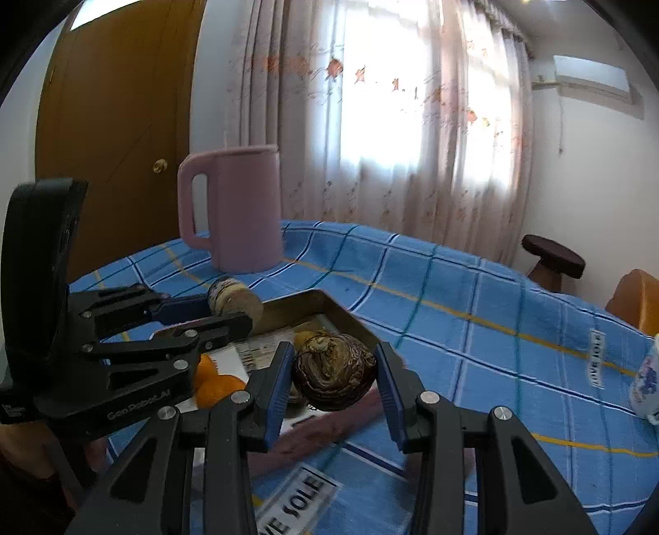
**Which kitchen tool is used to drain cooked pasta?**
A colander

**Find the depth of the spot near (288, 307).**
Its depth is about 0.282 meters.

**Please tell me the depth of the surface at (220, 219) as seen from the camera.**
It's about 0.378 meters away.

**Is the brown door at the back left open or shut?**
The brown door is shut.

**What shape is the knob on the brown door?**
Round

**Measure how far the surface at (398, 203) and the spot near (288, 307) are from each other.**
Approximately 1.137 meters.

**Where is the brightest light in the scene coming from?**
The curtained window

